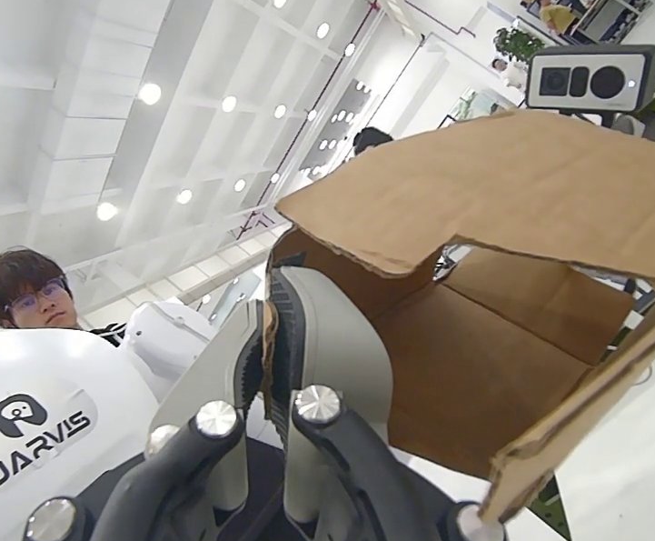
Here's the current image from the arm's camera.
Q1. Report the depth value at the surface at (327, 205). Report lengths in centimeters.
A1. 11.9 cm.

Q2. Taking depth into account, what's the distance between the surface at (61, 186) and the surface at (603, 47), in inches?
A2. 170.2 in.

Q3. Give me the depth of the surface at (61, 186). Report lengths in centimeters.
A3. 368.9 cm.

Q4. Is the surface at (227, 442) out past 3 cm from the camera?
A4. Yes.

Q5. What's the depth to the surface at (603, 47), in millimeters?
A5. 264 mm.

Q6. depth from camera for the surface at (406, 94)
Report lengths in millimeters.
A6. 6444 mm.

